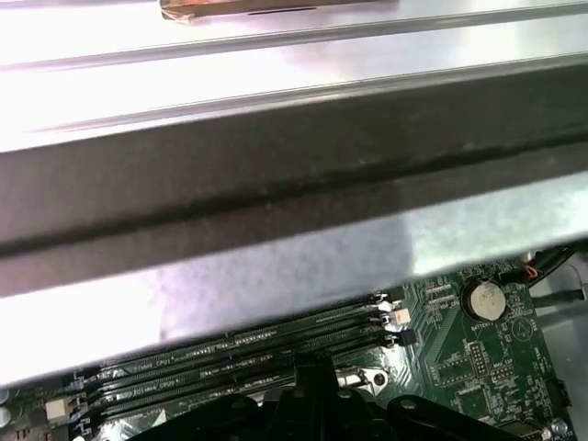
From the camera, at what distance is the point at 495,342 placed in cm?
19.0

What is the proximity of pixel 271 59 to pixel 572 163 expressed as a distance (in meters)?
0.213

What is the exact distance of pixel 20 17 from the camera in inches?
8.05

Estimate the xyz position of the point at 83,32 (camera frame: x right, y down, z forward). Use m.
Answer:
(-0.121, -0.111, 0.209)

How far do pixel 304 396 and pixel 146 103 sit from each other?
0.591 ft

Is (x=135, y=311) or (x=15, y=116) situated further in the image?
(x=15, y=116)

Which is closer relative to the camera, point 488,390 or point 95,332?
point 95,332

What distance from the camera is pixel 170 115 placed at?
0.209 m

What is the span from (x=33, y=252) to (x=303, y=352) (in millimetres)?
157

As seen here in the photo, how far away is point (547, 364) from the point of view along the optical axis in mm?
192

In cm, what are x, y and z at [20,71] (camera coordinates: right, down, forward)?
(-15.1, -8.5, 20.1)

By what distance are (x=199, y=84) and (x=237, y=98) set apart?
0.93 inches

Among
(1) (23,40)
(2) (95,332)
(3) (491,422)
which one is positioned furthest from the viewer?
(1) (23,40)

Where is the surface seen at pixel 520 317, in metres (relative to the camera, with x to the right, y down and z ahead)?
(0.123, 0.050, 0.195)

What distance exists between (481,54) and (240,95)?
166 mm

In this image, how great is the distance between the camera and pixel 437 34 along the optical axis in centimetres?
24.3

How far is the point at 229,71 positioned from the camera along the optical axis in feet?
0.717

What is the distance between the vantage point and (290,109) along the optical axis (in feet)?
0.110

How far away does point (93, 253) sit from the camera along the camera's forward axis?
0.098ft

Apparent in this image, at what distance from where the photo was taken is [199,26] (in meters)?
0.220

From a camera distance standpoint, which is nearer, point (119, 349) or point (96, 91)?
point (119, 349)

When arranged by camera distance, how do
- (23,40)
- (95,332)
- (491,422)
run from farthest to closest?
1. (23,40)
2. (491,422)
3. (95,332)

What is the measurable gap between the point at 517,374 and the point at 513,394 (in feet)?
0.035
